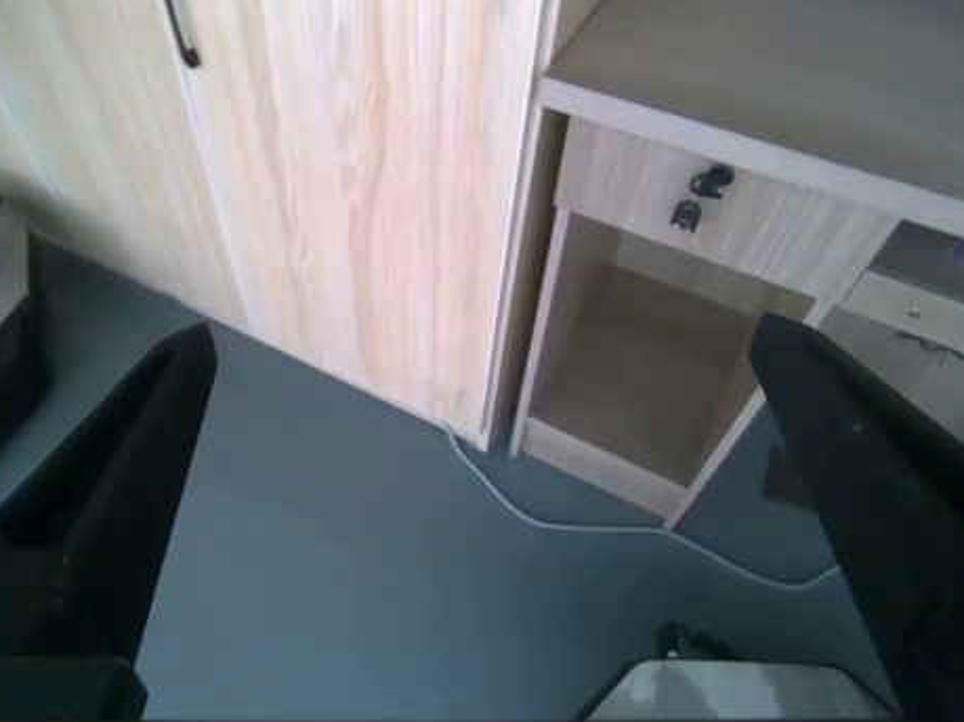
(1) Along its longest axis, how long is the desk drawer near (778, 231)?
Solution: Approximately 29.5 centimeters.
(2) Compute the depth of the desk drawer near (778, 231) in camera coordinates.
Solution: I'd say 65.2 centimeters.
